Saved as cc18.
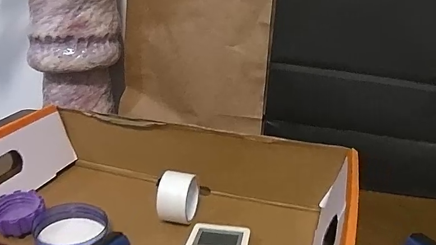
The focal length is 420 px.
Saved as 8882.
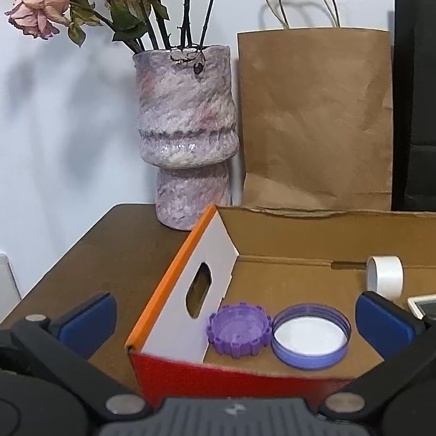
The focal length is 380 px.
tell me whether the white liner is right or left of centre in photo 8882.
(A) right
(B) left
(A)
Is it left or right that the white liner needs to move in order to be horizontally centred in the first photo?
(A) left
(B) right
(B)
